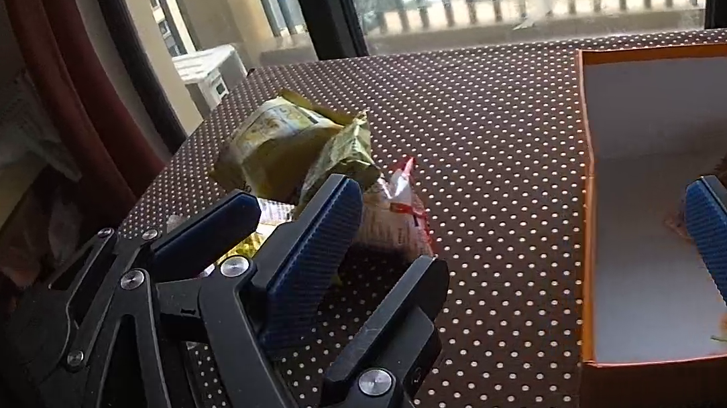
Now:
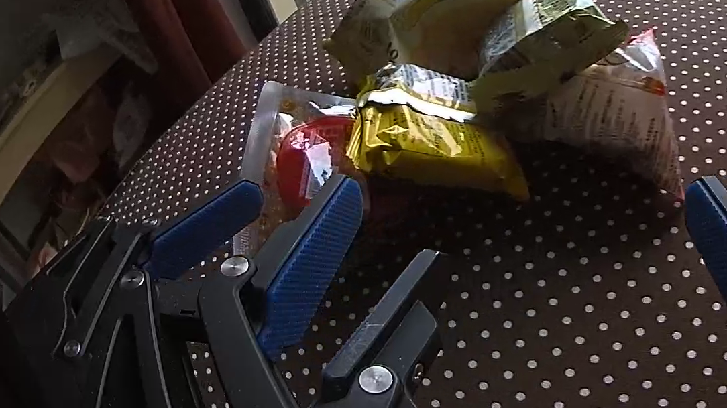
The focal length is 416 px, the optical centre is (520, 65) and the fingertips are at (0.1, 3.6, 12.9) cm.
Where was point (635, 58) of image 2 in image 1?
[389, 187]
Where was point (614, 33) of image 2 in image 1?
[372, 171]
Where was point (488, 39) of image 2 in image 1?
[308, 173]
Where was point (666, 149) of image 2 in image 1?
[414, 248]
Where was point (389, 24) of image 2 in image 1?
[243, 168]
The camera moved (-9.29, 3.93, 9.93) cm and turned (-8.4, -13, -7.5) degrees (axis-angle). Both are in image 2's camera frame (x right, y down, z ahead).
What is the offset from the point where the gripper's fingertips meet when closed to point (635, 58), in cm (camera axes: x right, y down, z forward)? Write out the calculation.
Match in image 1: (389, 187)
Lens distortion: too large to triangulate
Estimated depth ≈ 19.9 cm
Right of the camera ≈ 5.7 cm
Down from the camera ≈ -0.3 cm
From the fingertips = (right, down, depth) − fingertips = (5.7, -0.3, 19.9) − (0.1, 3.6, 12.9) = (5.6, -3.9, 7.0) cm
Would the fingertips close on that exact spot? no
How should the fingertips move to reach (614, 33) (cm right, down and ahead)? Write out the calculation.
Match in image 1: (372, 171)
Lens distortion: too large to triangulate
Estimated depth ≈ 20.2 cm
Right of the camera = (x − centre x) × depth ÷ focal length = (614 − 520) × 20.2 ÷ 416 = 4.6 cm
Down from the camera = (y − centre y) × depth ÷ focal length = (33 − 65) × 20.2 ÷ 416 = -1.6 cm
From the fingertips = (right, down, depth) − fingertips = (4.6, -1.6, 20.2) − (0.1, 3.6, 12.9) = (4.5, -5.2, 7.3) cm
Would the fingertips close on that exact spot? no
